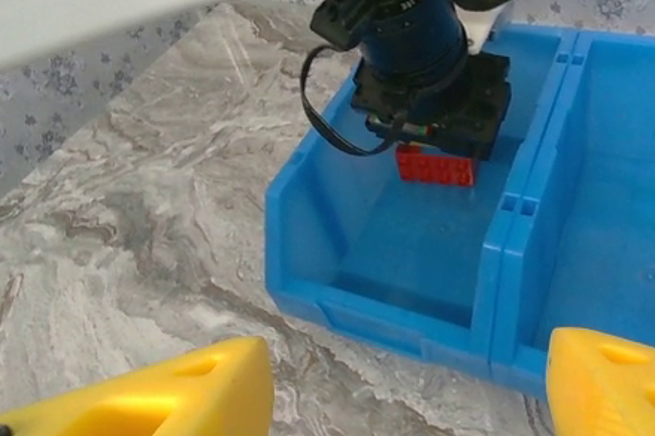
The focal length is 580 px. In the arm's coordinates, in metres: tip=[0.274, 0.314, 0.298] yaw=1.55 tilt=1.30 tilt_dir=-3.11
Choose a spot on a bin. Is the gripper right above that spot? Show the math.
Bin: at (515, 208)
Going straight down, the gripper lands: below the image
Error right in the image ~ 0.031 m
Error up in the image ~ 0.170 m
Image right, in the arm's axes = (cos(yaw), sin(yaw)) = (cos(1.55), sin(1.55)) = (0.021, 1.000)
Image up, in the arm's axes = (-sin(yaw), cos(yaw)) = (-1.000, 0.021)
Move = error right * image right + error up * image up = 0.031 * (0.021, 1.000) + 0.170 * (-1.000, 0.021) = (-0.169, 0.035) m
Goal = tip + move = (0.274, 0.314) + (-0.169, 0.035) = (0.105, 0.349) m
Length of the move = sqrt((-0.169)**2 + 0.035**2) = 0.173 m
Lined up (within 0.02 m)? 0.173 >= 0.02, so no
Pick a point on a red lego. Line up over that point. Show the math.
Red lego: at (436, 166)
Going straight down, the gripper lands: below the image
Error right in the image ~ -0.019 m
Error up in the image ~ 0.295 m
Image right, in the arm's axes = (cos(yaw), sin(yaw)) = (cos(1.55), sin(1.55)) = (0.021, 1.000)
Image up, in the arm's axes = (-sin(yaw), cos(yaw)) = (-1.000, 0.021)
Move = error right * image right + error up * image up = -0.019 * (0.021, 1.000) + 0.295 * (-1.000, 0.021) = (-0.295, -0.013) m
Goal = tip + move = (0.274, 0.314) + (-0.295, -0.013) = (-0.021, 0.301) m
Length of the move = sqrt((-0.295)**2 + (-0.013)**2) = 0.295 m
Lined up before moving (within 0.02 m)? 0.295 >= 0.02, so no
